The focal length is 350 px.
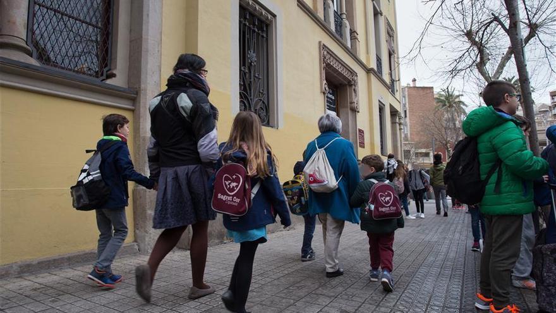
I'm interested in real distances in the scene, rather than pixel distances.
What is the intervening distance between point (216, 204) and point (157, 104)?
1171 mm

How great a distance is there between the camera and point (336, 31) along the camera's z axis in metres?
12.8

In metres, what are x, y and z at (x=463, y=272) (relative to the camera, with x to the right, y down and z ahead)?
(2.19, 1.36, 4.13)

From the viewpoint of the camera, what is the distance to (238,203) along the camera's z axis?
2459mm

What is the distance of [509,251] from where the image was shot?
2604 millimetres

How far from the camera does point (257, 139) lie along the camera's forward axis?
108 inches

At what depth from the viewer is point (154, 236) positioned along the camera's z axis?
500 cm

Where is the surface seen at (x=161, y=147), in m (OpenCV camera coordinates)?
(-1.04, -0.08, 3.13)

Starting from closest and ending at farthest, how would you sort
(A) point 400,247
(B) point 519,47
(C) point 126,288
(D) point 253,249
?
1. (D) point 253,249
2. (C) point 126,288
3. (B) point 519,47
4. (A) point 400,247

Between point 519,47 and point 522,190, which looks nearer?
point 522,190

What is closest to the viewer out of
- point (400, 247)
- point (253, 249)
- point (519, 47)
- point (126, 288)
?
point (253, 249)

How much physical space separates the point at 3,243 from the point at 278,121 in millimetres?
5634

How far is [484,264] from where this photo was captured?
9.55 ft

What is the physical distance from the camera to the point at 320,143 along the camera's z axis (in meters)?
4.11

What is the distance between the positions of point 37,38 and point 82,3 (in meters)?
0.92

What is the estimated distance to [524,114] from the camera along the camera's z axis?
462 cm

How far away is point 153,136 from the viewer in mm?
3168

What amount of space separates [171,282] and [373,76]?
13.8 m

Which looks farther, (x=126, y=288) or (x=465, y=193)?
(x=126, y=288)

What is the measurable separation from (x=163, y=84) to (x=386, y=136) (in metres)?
13.9

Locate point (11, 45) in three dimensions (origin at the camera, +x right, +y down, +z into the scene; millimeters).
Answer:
(-2983, -1243, 3914)

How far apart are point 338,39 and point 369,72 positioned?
392 cm

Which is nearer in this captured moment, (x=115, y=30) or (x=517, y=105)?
(x=517, y=105)
